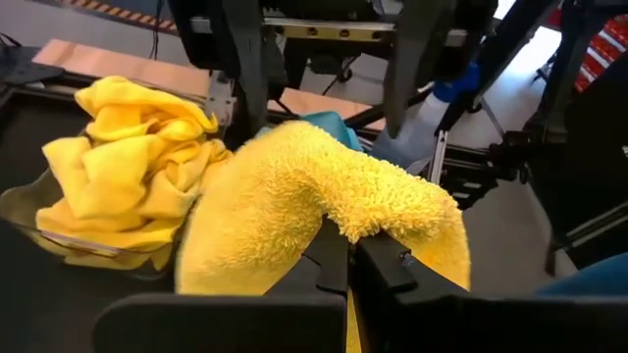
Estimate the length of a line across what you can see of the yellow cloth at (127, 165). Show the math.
Physical size: about 23.8 cm
Edge pixels: (69, 262), (170, 95)
Apparent size = sqrt((170 - 69)^2 + (262 - 95)^2) = 195 px
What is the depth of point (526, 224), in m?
2.03
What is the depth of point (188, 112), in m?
0.44
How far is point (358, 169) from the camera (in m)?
0.10
